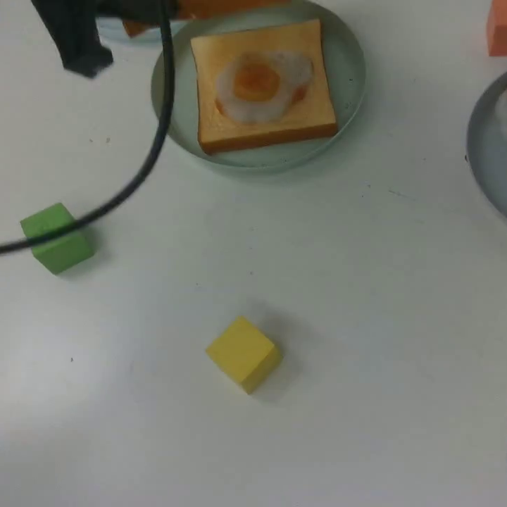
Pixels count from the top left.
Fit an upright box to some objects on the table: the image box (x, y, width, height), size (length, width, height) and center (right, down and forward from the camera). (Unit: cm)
yellow cube: [206, 316, 76, 78], [3.8, 3.6, 3.6], [-0.5, 7.4, 44.7] cm

